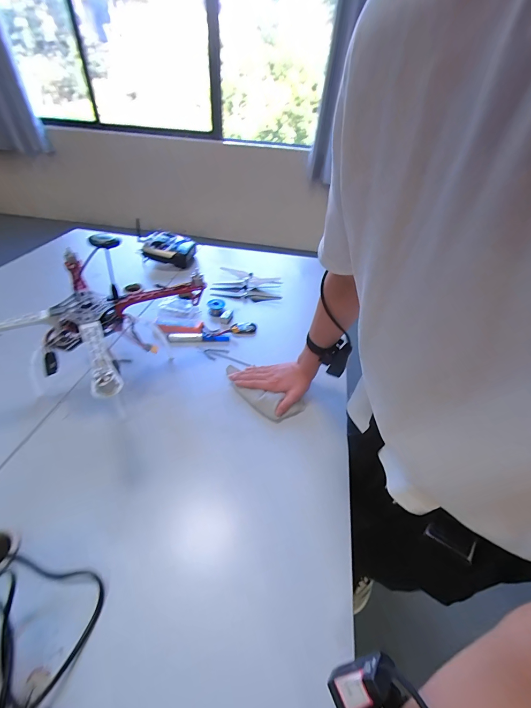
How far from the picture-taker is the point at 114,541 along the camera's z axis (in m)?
0.455

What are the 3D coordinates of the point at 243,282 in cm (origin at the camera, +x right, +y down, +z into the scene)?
(-7.5, -24.8, 106.0)

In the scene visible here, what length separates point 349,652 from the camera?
1.260 feet

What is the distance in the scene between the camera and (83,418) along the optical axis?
1.931 feet

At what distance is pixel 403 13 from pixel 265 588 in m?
0.613

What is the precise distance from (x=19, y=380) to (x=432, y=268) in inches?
46.69

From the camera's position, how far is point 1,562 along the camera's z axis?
0.411m

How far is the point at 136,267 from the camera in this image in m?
1.145

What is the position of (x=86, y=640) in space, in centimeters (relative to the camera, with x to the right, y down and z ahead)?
(-21.6, 34.6, 36.9)

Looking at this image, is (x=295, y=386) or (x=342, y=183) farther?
(x=295, y=386)

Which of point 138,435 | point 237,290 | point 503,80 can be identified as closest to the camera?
point 503,80

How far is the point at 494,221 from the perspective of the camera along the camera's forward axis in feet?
0.590

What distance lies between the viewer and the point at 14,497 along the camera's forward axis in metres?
0.473

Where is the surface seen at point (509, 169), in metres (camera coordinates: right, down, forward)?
(0.132, -0.100, 0.165)

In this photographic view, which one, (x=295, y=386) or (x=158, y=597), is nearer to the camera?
(x=158, y=597)

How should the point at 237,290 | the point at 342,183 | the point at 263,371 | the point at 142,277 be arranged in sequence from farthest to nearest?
the point at 142,277
the point at 237,290
the point at 263,371
the point at 342,183

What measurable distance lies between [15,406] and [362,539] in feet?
3.582

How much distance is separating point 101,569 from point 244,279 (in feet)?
2.874

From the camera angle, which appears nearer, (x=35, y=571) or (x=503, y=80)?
(x=503, y=80)

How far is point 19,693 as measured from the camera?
332mm

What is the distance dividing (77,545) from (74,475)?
0.363 ft

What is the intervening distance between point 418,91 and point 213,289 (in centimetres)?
87.9

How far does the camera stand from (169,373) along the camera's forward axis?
720mm
